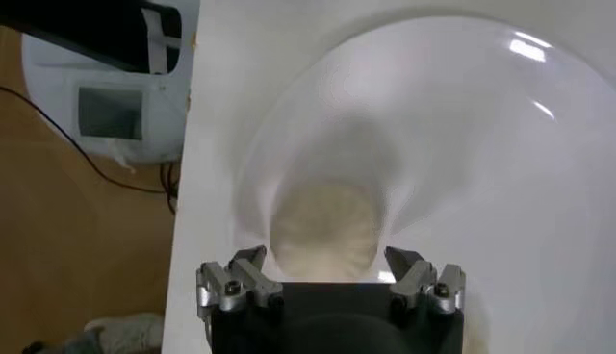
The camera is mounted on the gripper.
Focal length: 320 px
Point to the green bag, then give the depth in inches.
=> not visible
how far away is the surface at column 400, row 112 from the plate at column 500, row 183
In inches, please.
=> 3.8 in
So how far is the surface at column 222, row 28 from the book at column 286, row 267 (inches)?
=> not in this picture
